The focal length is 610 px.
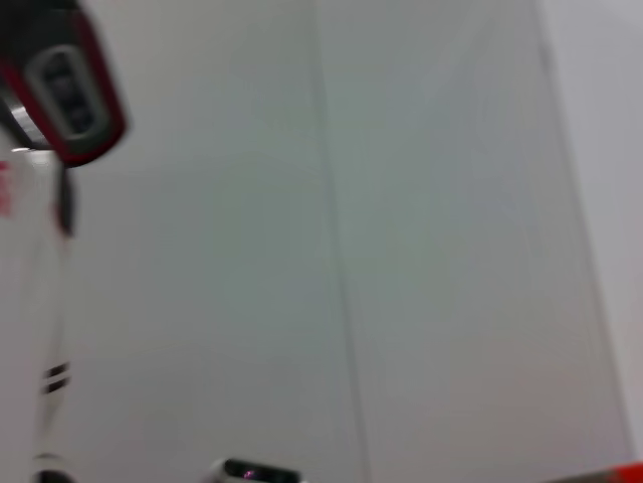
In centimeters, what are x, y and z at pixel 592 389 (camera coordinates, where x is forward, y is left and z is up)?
(90.0, -38.6, -21.5)

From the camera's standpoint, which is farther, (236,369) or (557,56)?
(557,56)

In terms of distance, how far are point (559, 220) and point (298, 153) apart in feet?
1.353

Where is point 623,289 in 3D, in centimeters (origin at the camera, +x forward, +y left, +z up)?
(92.4, -44.4, -7.0)

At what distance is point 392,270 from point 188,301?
29.0cm

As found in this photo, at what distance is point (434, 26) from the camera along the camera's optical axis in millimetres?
969

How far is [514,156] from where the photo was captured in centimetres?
95.1

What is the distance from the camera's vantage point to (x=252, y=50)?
0.904 metres

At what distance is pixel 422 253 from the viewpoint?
0.892 metres

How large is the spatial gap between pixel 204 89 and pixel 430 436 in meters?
0.584

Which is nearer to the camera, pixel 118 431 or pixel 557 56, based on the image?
pixel 118 431

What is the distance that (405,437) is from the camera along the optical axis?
83.7 centimetres

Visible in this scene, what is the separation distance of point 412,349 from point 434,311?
6.5 cm

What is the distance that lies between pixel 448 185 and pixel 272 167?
0.875ft

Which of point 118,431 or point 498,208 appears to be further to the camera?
point 498,208

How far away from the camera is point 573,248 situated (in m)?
0.935

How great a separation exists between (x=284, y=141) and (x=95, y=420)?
0.450 m

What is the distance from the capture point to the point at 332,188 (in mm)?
887

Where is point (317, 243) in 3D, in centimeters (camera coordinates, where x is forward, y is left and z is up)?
(86.8, 1.5, 0.0)

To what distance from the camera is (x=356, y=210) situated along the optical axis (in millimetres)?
887

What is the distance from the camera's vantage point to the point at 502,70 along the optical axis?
3.205ft
